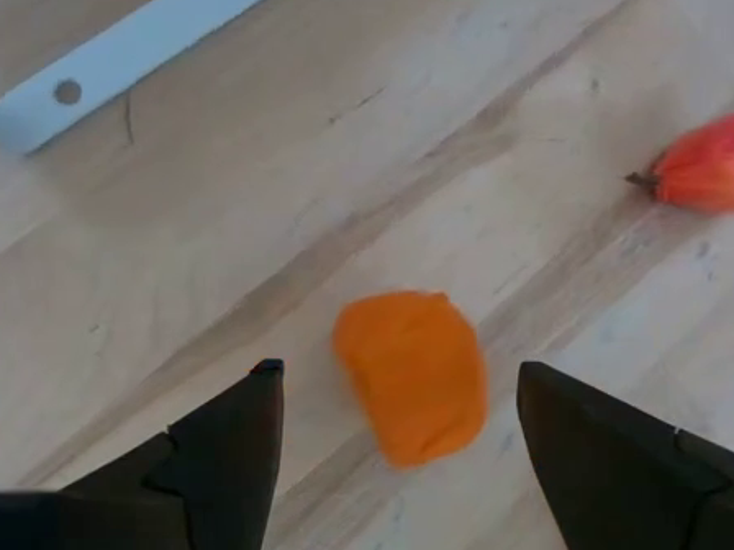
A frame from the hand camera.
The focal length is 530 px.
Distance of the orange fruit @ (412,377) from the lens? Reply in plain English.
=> 4.6 inches.
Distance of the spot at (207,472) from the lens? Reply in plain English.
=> 2.5 inches.
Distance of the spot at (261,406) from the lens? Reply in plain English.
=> 3.3 inches.
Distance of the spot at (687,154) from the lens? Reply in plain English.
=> 6.0 inches.
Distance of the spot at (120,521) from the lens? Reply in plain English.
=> 1.8 inches.
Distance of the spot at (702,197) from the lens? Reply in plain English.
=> 6.0 inches.
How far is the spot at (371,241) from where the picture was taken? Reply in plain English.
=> About 5.8 inches from the camera.
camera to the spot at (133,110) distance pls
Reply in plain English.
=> Estimated at 5.3 inches.
